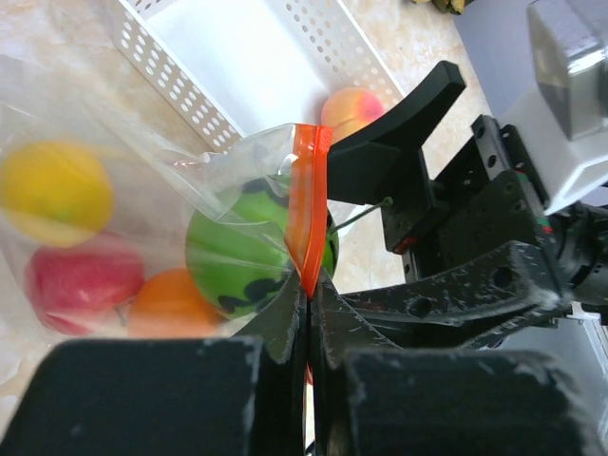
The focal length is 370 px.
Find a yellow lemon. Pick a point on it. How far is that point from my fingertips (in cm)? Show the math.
Where the fingertips would meet: at (311, 276), depth ≈ 14.9 cm
Yellow lemon: at (55, 189), depth ≈ 31.5 cm
Ahead = object depth - fingertip depth = 31.5 - 14.9 = 16.6 cm
Right of the fingertips ≈ -21.9 cm
Down from the fingertips ≈ -5.3 cm
Straight-line distance = √(ahead² + right² + down²) = √(16.6² + (-21.9)² + (-5.3)²) = 28.0 cm
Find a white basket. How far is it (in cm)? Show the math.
Pixel: (243, 66)
Edges: (145, 76), (391, 76)
Apparent size = 391 - 145 = 246 px
True size ≈ 26.8 cm
Distance = focal length × true size / apparent size = 370 × 26.8 / 246 = 40.3 cm
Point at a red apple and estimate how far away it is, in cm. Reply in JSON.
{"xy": [74, 284], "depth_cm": 30.3}
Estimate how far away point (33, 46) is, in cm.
32.0
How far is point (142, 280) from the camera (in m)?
0.315
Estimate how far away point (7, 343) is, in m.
0.291
